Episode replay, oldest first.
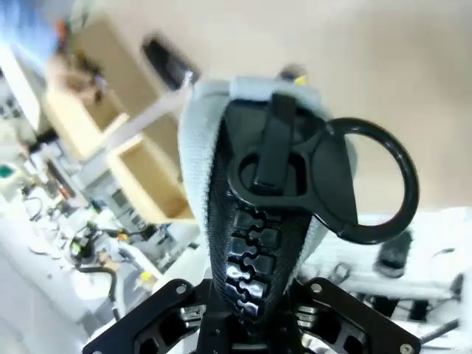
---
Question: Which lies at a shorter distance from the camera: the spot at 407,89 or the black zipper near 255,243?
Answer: the black zipper near 255,243

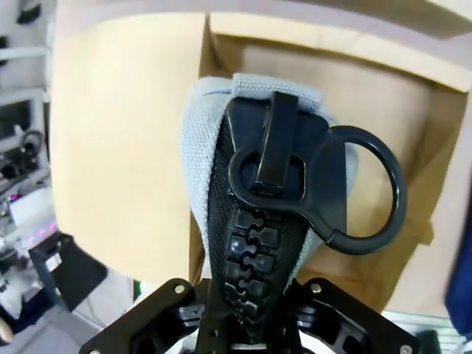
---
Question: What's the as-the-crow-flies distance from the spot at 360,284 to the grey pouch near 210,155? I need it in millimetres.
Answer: 268 mm

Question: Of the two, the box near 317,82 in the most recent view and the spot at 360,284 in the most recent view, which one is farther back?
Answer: the spot at 360,284 in the most recent view

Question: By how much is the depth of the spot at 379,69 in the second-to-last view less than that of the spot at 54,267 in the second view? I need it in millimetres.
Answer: 1179 mm

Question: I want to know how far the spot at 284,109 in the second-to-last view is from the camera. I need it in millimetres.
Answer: 83 mm

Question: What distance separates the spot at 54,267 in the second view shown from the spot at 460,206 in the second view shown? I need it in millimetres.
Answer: 1969 mm

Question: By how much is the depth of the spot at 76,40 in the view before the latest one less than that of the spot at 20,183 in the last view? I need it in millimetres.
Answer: 1075 mm

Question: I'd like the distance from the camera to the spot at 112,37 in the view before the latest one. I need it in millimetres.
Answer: 443 mm

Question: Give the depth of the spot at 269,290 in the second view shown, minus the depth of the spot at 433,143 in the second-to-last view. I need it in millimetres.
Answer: -190 mm

